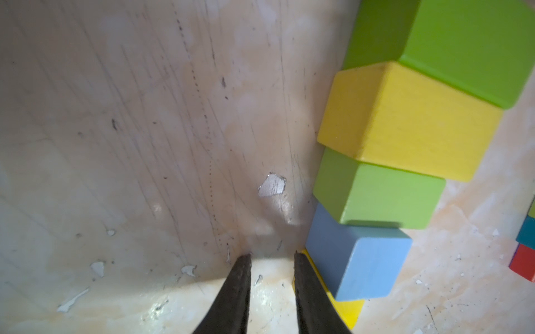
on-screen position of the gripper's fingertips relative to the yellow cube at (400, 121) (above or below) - Below
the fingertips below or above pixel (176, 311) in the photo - Above
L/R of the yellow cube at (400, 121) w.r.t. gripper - Right
